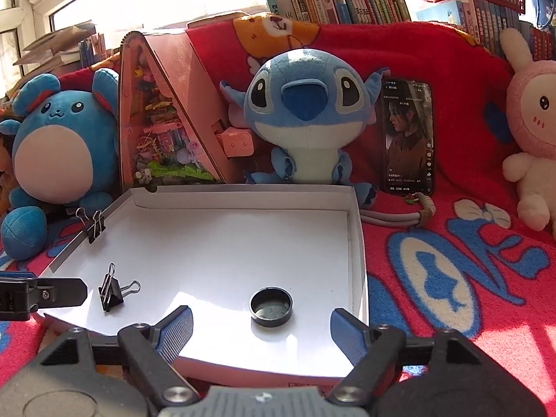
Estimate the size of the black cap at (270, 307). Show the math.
Actual span ≈ 3.3 cm
Edges: (249, 307), (292, 307)
Span in the image = 292 - 249 = 43 px
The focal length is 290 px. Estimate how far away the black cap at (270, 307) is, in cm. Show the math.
Distance from the camera = focal length × actual span / span in the image = 290 × 3.3 / 43 = 22.3 cm
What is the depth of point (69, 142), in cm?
31.9
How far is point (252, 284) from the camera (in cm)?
25.2
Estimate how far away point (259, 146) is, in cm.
34.9
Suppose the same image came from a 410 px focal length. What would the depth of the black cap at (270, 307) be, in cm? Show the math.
Distance from the camera = focal length × actual span / span in the image = 410 × 3.3 / 43 = 31.5 cm
